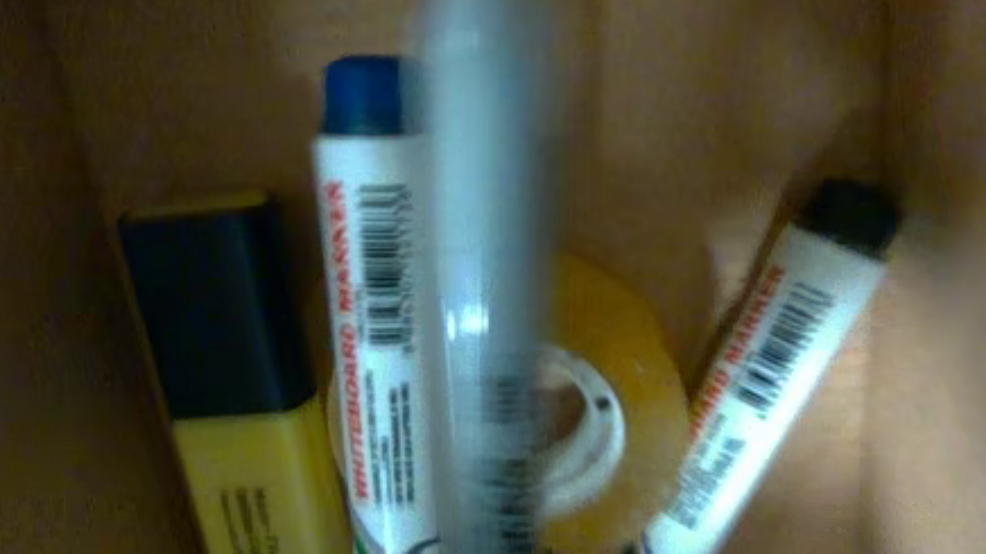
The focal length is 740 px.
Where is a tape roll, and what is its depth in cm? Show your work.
Location: (611, 457)
Edges: (612, 277), (612, 552)
Size in the image = 552 − 277 = 275 px
True size ≈ 4.7 cm
Depth = focal length × true size ÷ size in the image = 740 × 4.7 ÷ 275 = 12.6 cm
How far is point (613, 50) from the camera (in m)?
0.117
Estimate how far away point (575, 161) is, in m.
0.123
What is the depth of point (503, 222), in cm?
7.1
